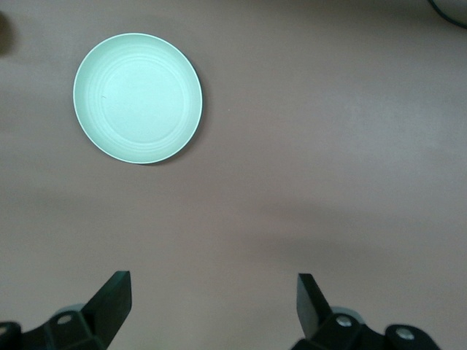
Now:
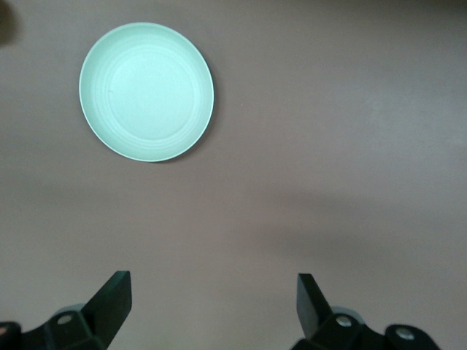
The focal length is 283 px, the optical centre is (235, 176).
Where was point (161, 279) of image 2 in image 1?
[152, 279]
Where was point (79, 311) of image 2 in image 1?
on the gripper
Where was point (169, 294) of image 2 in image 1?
[160, 293]
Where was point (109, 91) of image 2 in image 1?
[102, 97]
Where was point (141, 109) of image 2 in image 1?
[133, 114]
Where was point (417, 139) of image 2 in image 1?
[392, 141]
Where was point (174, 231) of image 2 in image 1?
[164, 231]
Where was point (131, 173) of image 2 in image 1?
[123, 175]
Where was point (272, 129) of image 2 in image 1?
[258, 132]
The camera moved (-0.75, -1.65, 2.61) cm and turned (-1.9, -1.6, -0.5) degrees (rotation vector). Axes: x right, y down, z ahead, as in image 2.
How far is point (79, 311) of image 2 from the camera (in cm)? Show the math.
Same point in image 1: it moves with the camera, so can't triangulate
Depth: about 11.2 cm
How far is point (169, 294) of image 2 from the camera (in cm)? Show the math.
Same point in image 1: (160, 293)
Lens distortion: small
Without the rotation = (160, 293) rotated by (1.9, 1.6, 0.5) degrees = (168, 281)
Parallax in y = 281 - 294 = -13 px
Pixels from centre = 281 - 176 = 105 px
Depth = (focal length * move down - pixels from centre * move ahead) / parallax = (283 * (-1.65) - 105 * 2.61) / (-13) = (-466.95 - 274.05) / (-13) = -741 / (-13) = 57.0 cm
